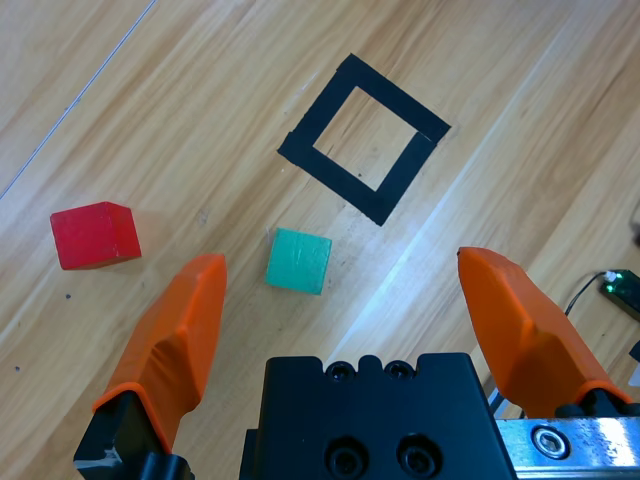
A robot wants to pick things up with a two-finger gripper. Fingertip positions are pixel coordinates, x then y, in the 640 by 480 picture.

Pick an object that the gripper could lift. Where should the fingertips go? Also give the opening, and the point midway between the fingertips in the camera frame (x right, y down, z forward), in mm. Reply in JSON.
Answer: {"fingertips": [[259, 252], [339, 269]], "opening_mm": 62, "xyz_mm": [-15, 14, 301]}

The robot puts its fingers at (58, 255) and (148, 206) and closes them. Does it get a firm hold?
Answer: Yes

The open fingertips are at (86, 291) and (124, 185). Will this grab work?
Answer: Yes

